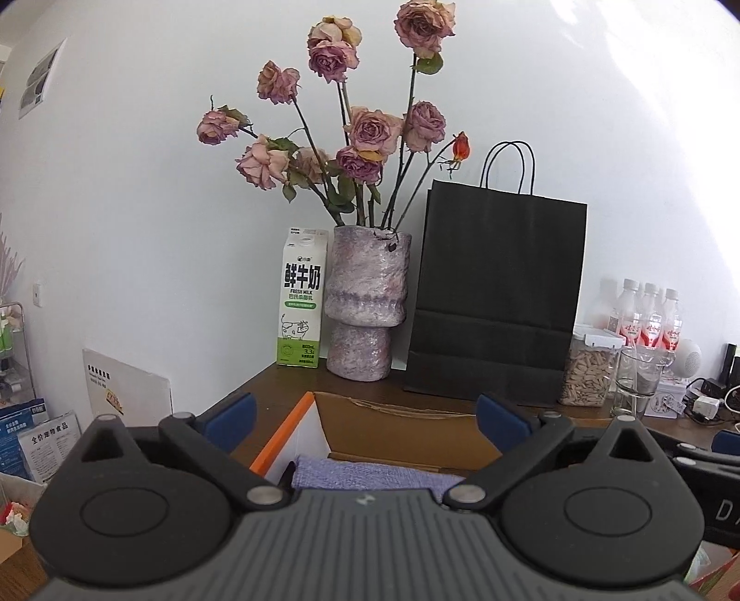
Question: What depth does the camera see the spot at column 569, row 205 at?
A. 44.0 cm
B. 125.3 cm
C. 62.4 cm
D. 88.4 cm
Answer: A

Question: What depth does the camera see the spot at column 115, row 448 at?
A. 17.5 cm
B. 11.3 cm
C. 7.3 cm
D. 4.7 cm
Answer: C

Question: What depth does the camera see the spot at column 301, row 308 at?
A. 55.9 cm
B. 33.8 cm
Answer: A

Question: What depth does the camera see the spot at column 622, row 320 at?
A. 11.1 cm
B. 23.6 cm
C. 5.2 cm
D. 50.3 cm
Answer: D

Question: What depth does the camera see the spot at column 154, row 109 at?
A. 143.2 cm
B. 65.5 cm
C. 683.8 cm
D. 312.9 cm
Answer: B

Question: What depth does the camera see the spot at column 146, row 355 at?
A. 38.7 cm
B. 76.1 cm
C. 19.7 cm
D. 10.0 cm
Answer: B

